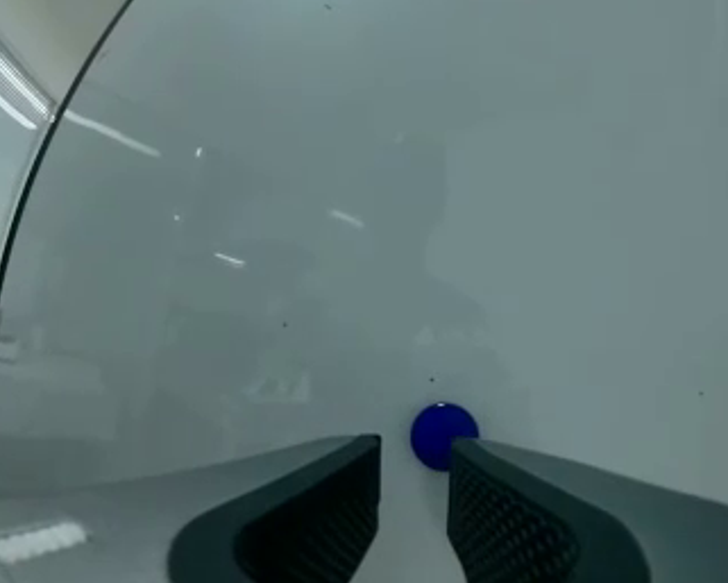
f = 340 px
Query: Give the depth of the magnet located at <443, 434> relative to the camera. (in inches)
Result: 5.7 in
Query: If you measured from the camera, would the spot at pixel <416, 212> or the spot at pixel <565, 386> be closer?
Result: the spot at pixel <565, 386>
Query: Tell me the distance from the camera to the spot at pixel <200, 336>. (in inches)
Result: 8.1 in
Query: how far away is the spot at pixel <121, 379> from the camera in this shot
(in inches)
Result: 8.8 in
